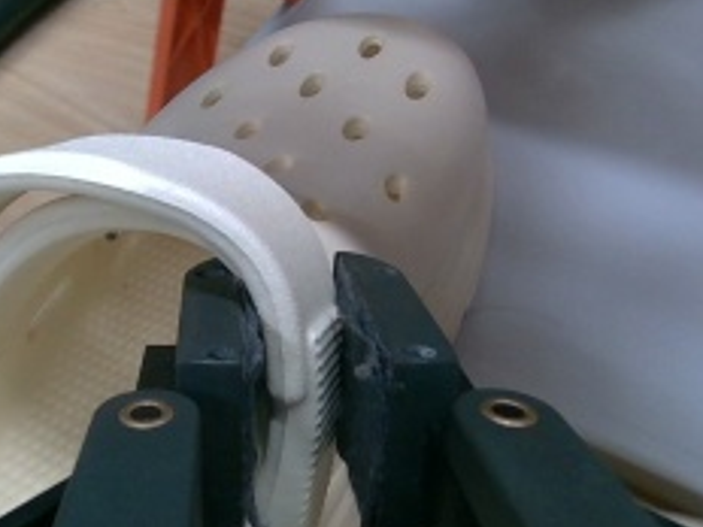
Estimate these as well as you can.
**Question:** Find the difference in distance from the camera, the surface at (656, 337) versus the surface at (410, 143). I need it in meters.
**Answer:** 0.028 m.

**Question:** Is the surface at (295, 162) located more distant from the camera compared to the surface at (86, 28)?
**Answer:** No.

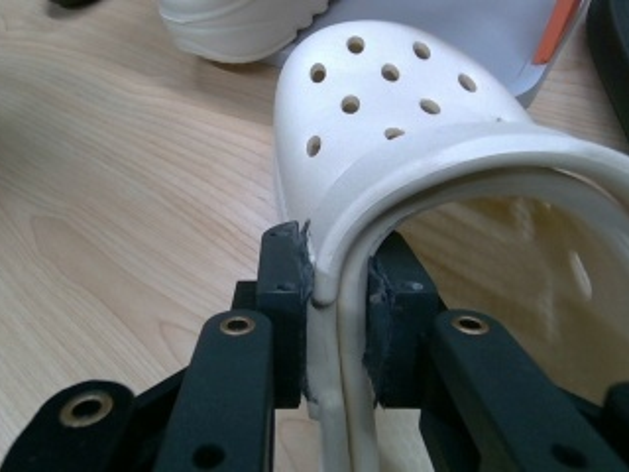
**Question:** Is the surface at (441, 170) located more distant from the camera compared to the surface at (508, 303)?
**Answer:** No.

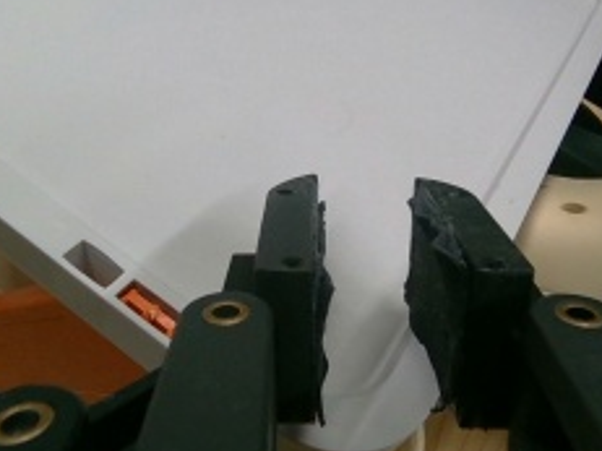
**Question:** Is the surface at (418, 345) located more distant from the camera compared to the surface at (475, 45)?
**Answer:** No.

